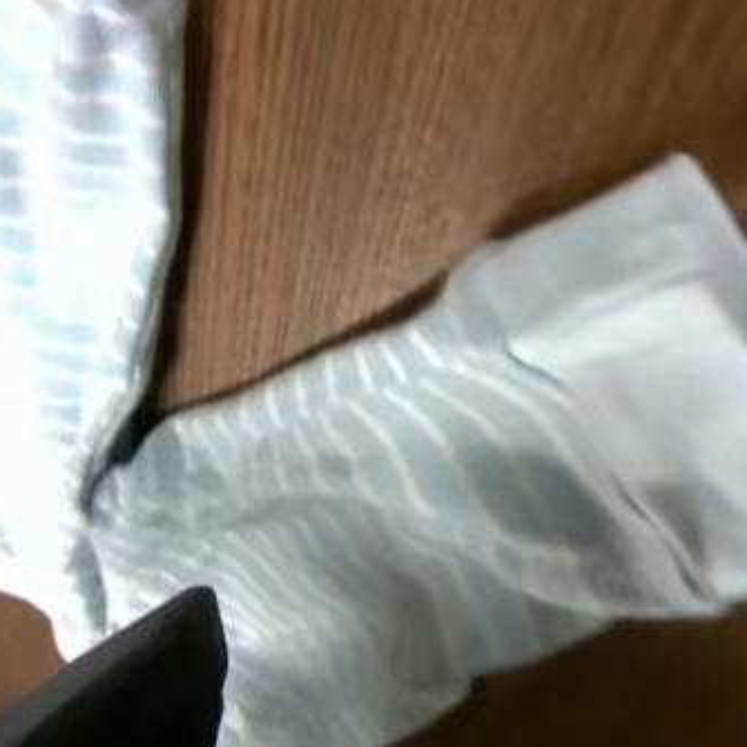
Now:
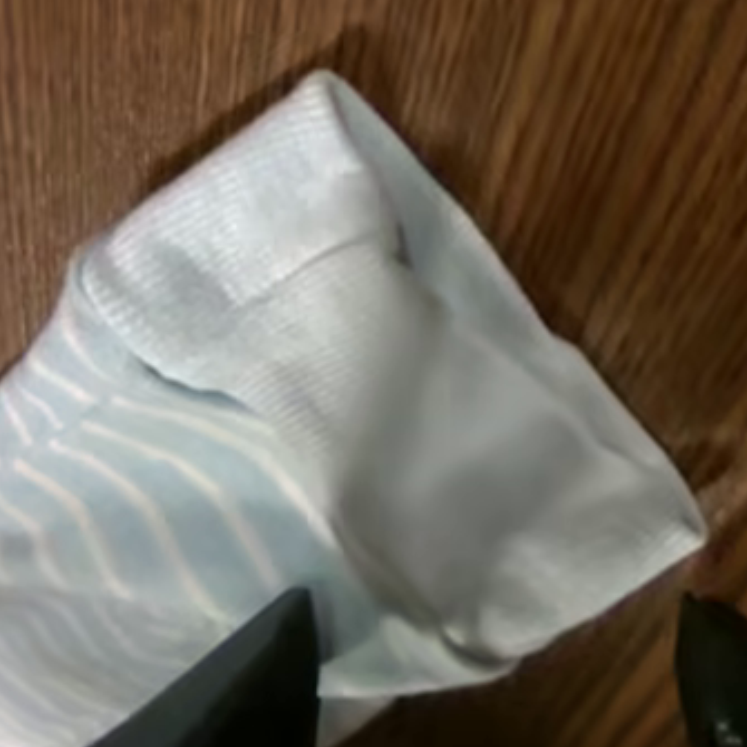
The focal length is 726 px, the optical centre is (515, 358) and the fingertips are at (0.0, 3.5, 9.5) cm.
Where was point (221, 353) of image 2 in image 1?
[565, 343]
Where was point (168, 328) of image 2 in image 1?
[534, 320]
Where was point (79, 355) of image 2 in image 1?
[453, 330]
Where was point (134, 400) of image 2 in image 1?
[472, 368]
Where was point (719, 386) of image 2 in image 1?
out of view
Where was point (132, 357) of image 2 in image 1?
[497, 337]
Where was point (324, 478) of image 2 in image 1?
[612, 438]
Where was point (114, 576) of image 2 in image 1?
[418, 497]
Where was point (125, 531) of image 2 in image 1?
[429, 464]
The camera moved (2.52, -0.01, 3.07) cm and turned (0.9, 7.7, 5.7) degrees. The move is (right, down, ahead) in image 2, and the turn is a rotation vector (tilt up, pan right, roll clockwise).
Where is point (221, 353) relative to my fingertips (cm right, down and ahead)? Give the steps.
In image 1: (565, 343)
Lens distortion: small
With the camera's turn undone = (565, 343) rotated by (-0.9, -7.7, -5.7) degrees = (466, 354)
Shift in x = 466 − 221 = 245 px
Pixels from centre = 466 − 515 = -49 px
Depth = (focal length × move right − pixels from centre × move ahead) / shift = (726 × 2.52 − (-49) × 3.07) / 245 = (1829.52 − (-150.43)) / 245 = 1979.95 / 245 = 8.1 cm
Right of the camera = (x − centre x) × depth / focal length = (221 − 515) × 8.1 / 726 = -3.3 cm
Down from the camera = (y − centre y) × depth / focal length = (353 − 358) × 8.1 / 726 = -0.1 cm
Offset = (right, down, depth) − fingertips = (-3.3, -0.1, 8.1) − (0.0, 3.5, 9.5) = (-3.3, -3.6, -1.4) cm
Between the fingers? no
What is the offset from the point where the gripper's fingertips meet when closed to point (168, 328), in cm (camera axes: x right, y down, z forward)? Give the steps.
In image 1: (534, 320)
Lens distortion: small
With the camera's turn undone = (534, 320) rotated by (-0.9, -7.7, -5.7) degrees = (433, 334)
Shift in x = 433 − 168 = 265 px
Pixels from centre = 433 − 515 = -82 px
Depth = (focal length × move right − pixels from centre × move ahead) / shift = (726 × 2.52 − (-82) × 3.07) / 265 = (1829.52 − (-251.74)) / 265 = 2081.26 / 265 = 7.9 cm
Right of the camera = (x − centre x) × depth / focal length = (168 − 515) × 7.9 / 726 = -3.8 cm
Down from the camera = (y − centre y) × depth / focal length = (328 − 358) × 7.9 / 726 = -0.3 cm
Offset = (right, down, depth) − fingertips = (-3.8, -0.3, 7.9) − (0.0, 3.5, 9.5) = (-3.8, -3.8, -1.6) cm
Between the fingers? no
